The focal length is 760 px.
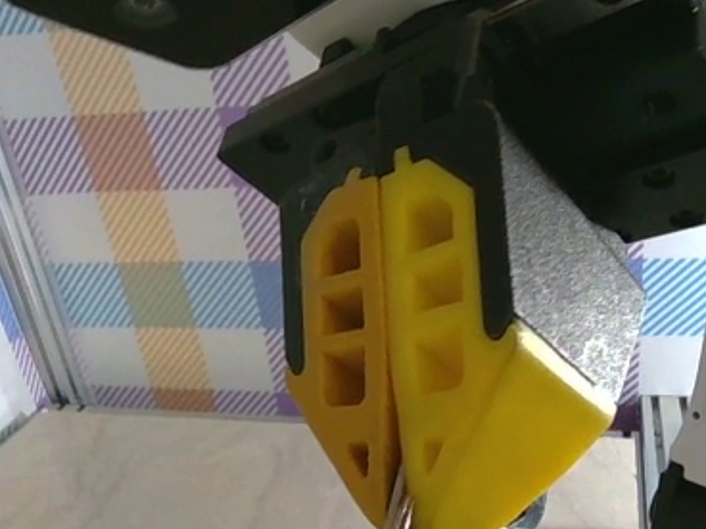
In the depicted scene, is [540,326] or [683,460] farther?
[683,460]

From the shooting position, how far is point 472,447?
0.372 ft

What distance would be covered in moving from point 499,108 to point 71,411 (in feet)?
3.045

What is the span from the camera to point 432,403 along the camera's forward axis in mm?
119

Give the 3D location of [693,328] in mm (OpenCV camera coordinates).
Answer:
(359, 67, 758)

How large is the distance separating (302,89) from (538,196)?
6.1 cm

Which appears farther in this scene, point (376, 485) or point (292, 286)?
point (292, 286)

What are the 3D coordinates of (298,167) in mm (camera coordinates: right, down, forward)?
(-12, -21, 170)

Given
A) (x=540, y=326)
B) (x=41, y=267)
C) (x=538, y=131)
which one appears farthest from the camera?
(x=41, y=267)

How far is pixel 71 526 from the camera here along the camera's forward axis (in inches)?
29.26

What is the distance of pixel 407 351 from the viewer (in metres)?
0.124

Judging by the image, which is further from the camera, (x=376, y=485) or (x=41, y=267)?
(x=41, y=267)

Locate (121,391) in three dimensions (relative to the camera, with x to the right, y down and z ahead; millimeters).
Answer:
(-305, 171, 1028)

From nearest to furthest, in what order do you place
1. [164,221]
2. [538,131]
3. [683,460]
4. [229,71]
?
[538,131] < [683,460] < [229,71] < [164,221]

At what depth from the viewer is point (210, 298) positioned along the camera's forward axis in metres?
0.930

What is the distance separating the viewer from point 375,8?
0.156 metres

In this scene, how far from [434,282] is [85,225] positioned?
2.883 ft

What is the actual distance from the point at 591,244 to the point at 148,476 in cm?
74.8

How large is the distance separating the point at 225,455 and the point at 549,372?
2.455 feet

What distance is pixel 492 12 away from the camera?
0.450 feet

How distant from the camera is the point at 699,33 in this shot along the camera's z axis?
128mm

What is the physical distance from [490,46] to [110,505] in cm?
73.9

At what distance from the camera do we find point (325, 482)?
748mm
